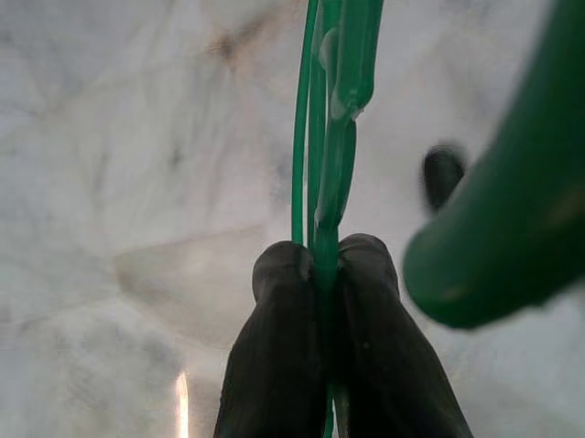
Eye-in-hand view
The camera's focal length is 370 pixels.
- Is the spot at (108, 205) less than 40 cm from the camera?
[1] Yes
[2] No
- 2
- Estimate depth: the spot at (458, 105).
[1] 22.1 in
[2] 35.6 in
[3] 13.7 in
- 1
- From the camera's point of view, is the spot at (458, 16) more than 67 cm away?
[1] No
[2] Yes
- 1
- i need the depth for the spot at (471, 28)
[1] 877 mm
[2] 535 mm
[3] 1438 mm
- 2
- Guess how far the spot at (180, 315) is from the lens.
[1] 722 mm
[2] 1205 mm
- 1
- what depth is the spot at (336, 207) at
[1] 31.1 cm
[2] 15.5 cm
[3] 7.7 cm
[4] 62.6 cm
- 3
